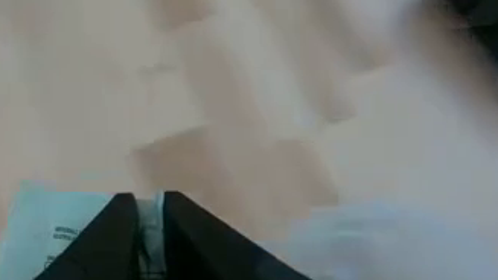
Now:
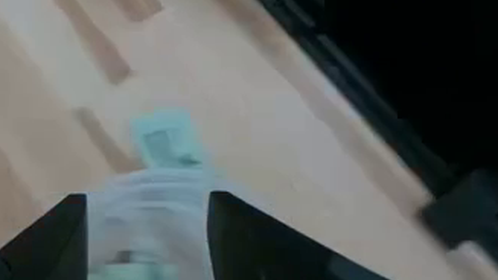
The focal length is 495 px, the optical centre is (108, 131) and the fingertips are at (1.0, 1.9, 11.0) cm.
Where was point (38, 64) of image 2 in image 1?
[260, 93]
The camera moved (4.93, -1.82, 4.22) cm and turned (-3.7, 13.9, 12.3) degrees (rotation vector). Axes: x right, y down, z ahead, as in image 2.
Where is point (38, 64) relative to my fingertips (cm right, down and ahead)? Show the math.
In image 1: (260, 93)
Lens distortion: small
Without the rotation = (260, 93) rotated by (3.7, -13.9, -12.3) degrees = (123, 45)
Disparity in x = 123 − 38 = 85 px
Pixels from centre = 123 − 108 = 15 px
Depth = (focal length × move right − pixels from centre × move ahead) / disparity = (495 × 4.93 − 15 × 4.22) / 85 = (2440.35 − 63.3) / 85 = 2377.05 / 85 = 28.0 cm
Right of the camera = (x − centre x) × depth / focal length = (38 − 108) × 28.0 / 495 = -4.0 cm
Down from the camera = (y − centre y) × depth / focal length = (64 − 131) × 28.0 / 495 = -3.8 cm
From the fingertips = (right, down, depth) − fingertips = (-4.0, -3.8, 28.0) − (1.0, 1.9, 11.0) = (-5.0, -5.7, 17.0) cm
Between the fingers? no
